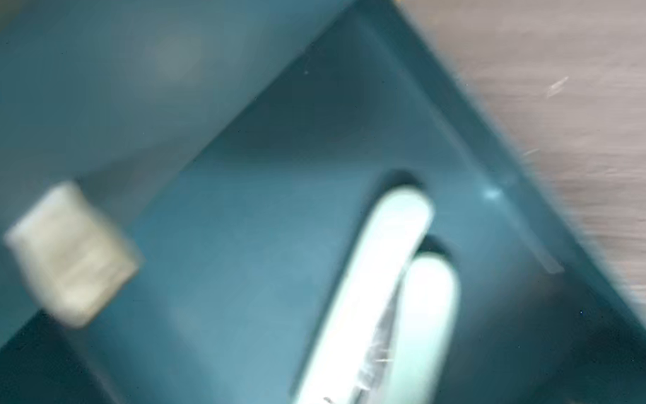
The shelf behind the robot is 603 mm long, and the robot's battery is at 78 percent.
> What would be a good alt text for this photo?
A blurry view of two pale gripper fingers over a dark blue-green tray, with a small cream-coloured object to the left.
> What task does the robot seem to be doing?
Probably picking or placing a small object
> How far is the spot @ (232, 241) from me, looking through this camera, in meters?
0.212
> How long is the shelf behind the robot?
603 mm
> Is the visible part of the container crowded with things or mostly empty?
The visible part of it is mostly empty.
